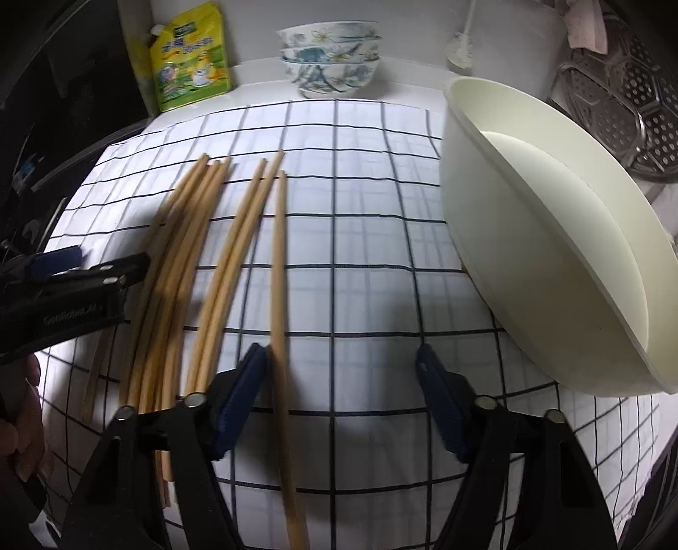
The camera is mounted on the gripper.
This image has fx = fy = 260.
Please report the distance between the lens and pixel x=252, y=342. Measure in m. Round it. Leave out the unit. 0.12
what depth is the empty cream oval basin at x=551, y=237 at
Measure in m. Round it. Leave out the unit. 0.07
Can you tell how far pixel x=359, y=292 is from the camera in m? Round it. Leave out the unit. 0.14
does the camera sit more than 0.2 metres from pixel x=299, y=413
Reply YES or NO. NO
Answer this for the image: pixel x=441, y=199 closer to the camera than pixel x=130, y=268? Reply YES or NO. NO
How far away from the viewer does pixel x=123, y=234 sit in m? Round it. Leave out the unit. 0.15
